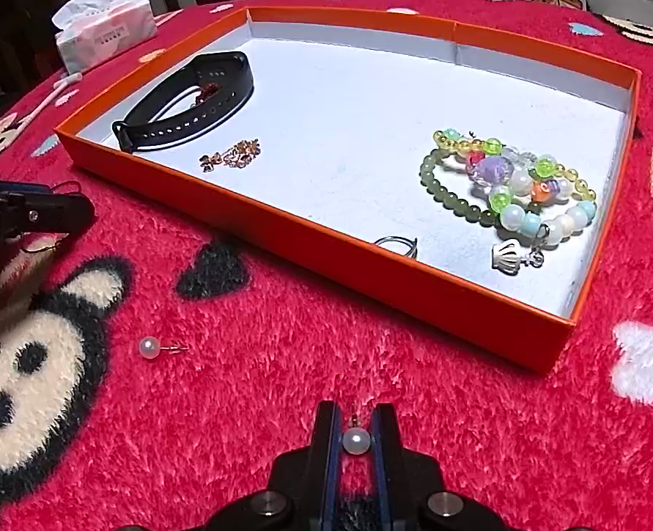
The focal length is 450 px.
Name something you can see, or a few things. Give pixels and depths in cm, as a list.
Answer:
- white pearl stud earring (353,441): 12.0 cm

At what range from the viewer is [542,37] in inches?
11.41

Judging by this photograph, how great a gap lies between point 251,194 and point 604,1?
5.405 feet

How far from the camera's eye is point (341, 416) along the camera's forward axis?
12.0cm

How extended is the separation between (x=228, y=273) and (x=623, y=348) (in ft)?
0.484

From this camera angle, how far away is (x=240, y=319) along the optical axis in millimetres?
159

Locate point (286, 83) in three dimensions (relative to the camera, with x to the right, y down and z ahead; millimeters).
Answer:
(-27, -119, 276)

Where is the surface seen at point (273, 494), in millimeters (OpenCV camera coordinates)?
(-11, 45, 80)

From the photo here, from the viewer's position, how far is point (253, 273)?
17.4cm

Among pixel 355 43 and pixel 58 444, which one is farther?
pixel 355 43

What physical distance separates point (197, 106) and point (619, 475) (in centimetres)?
25.8

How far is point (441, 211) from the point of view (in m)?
0.176

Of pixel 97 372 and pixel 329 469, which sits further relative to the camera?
pixel 97 372

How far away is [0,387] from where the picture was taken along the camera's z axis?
0.503ft

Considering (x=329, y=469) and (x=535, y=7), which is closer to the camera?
(x=329, y=469)

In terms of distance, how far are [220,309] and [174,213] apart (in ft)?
0.224

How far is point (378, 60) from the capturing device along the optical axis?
0.279 meters

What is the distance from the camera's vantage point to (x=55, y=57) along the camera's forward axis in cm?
211.8
